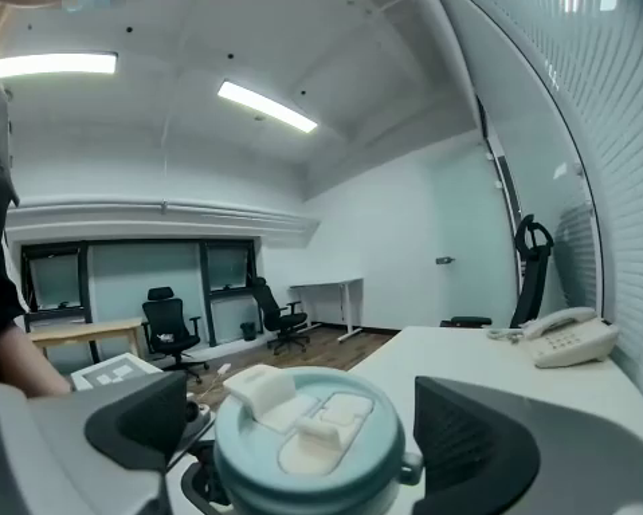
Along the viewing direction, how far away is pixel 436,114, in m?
2.328 m
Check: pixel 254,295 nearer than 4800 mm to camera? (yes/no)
Yes
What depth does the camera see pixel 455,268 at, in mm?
2260 mm
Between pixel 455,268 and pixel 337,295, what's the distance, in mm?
1889 mm
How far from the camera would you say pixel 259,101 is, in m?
1.804 m
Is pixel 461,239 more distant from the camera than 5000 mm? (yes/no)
No
